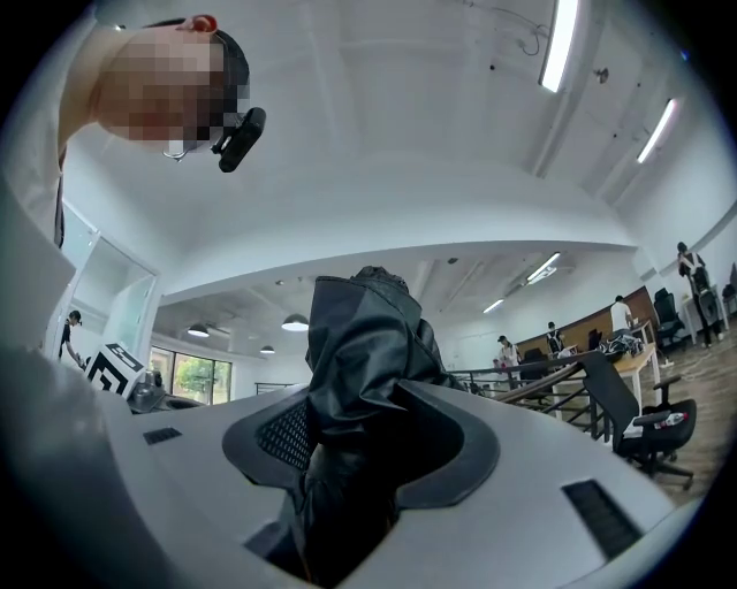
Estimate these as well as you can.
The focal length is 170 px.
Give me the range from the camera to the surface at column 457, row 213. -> 1.46 metres.
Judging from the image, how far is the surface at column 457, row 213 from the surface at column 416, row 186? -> 0.56 metres.
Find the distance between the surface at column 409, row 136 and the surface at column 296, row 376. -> 7.72 metres.
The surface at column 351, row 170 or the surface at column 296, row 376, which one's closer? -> The surface at column 351, row 170.
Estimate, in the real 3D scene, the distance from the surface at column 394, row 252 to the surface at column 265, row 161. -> 2.09 metres.
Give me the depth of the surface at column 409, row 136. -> 1.73 metres.
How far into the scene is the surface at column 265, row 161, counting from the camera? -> 1.73 metres.
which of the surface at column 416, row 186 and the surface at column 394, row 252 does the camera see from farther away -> The surface at column 416, row 186.
